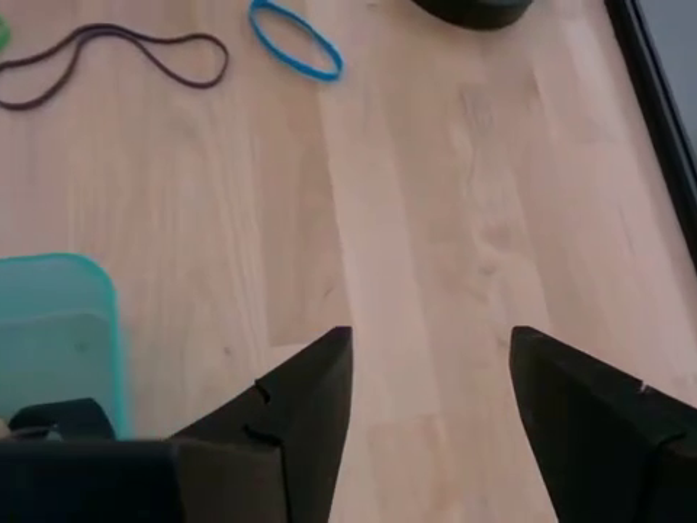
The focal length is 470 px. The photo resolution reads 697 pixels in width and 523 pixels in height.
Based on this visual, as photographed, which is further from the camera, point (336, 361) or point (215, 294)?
point (215, 294)

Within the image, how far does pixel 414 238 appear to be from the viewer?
30.2 centimetres

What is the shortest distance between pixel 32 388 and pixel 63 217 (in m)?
0.086

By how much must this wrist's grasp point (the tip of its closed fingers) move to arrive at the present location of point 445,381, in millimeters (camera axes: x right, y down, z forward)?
(39, 53, 170)

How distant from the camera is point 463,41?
36.9cm

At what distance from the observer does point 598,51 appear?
0.410 meters

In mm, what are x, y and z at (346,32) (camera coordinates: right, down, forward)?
(-1, -164, 339)

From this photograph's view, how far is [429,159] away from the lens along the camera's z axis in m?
0.325

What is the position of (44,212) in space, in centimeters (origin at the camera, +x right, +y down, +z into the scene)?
(-15.5, -2.5, 25.1)

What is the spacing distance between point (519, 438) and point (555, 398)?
225 millimetres

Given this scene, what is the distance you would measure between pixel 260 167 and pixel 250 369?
0.119 m

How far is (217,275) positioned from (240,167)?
0.222 feet

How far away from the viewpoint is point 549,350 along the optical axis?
0.286ft

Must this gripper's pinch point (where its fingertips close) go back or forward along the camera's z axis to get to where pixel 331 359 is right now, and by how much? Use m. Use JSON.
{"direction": "back", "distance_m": 0.022}

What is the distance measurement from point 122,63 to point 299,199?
0.131 m

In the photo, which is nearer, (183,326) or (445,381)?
(183,326)

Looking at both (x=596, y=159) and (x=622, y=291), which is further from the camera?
(x=596, y=159)

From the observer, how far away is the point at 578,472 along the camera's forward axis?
0.240 feet

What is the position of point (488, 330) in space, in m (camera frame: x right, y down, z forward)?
(0.090, 0.044, 0.296)

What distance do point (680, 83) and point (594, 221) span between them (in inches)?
79.16

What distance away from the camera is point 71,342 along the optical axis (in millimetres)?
235

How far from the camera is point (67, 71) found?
27.6cm

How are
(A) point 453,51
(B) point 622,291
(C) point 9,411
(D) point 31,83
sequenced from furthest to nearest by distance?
(A) point 453,51 > (B) point 622,291 > (D) point 31,83 > (C) point 9,411

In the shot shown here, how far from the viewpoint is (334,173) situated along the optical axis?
0.301 meters

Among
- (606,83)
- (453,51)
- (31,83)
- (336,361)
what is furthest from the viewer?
(606,83)

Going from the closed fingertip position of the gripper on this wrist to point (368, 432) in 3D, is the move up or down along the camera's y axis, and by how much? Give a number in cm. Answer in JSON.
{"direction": "down", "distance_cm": 7.4}

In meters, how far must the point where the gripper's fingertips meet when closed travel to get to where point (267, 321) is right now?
0.167
